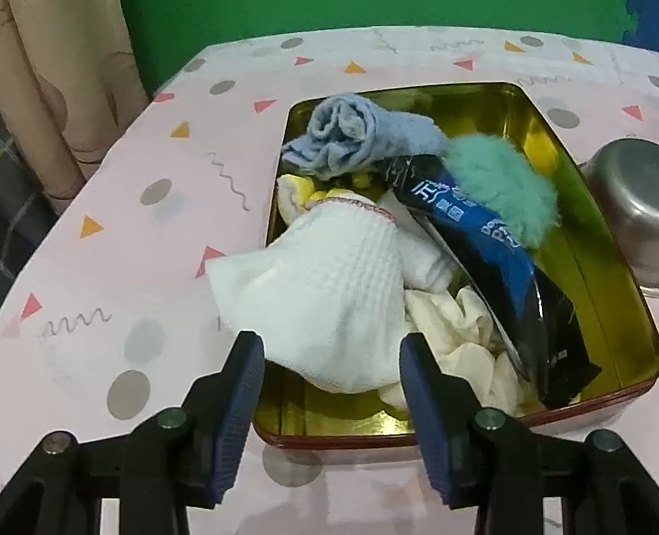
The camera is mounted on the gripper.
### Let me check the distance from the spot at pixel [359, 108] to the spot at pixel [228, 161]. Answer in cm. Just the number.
16.7

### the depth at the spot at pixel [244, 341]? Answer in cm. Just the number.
11.4

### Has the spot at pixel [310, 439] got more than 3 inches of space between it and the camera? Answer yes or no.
yes

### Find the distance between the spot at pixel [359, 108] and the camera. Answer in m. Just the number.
0.200

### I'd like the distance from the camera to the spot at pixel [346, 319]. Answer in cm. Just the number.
16.1

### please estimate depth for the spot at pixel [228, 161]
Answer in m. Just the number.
0.331

